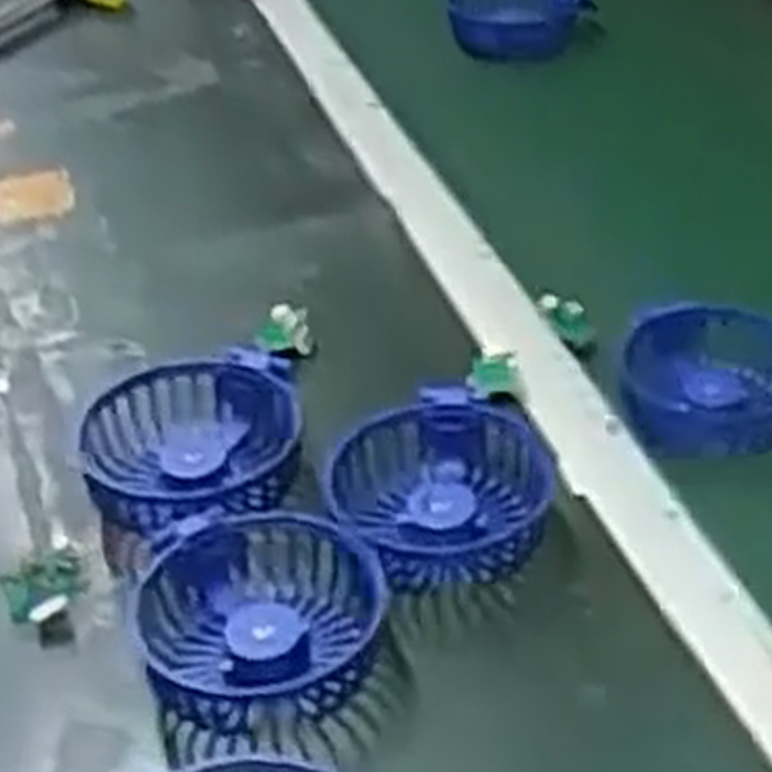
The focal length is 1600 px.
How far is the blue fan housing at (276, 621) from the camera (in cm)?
59.6
